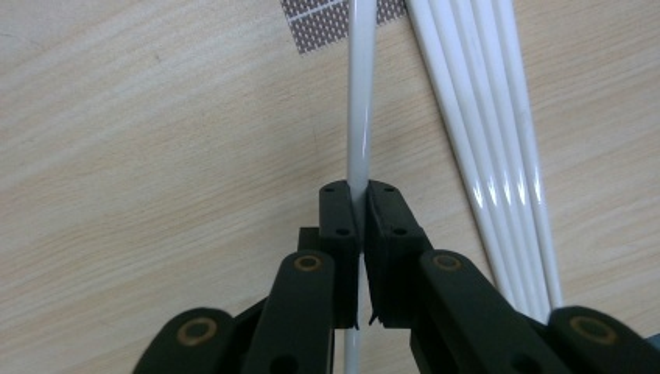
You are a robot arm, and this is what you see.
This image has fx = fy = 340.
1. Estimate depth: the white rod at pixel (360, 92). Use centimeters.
roughly 8.7 centimeters
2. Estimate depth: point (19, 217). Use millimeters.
roughly 130 millimeters
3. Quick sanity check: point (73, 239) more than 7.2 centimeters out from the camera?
yes
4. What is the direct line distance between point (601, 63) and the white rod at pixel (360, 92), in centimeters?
roughly 11.8 centimeters
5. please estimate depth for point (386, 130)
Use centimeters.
roughly 13.5 centimeters
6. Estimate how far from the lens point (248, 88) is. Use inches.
roughly 5.0 inches
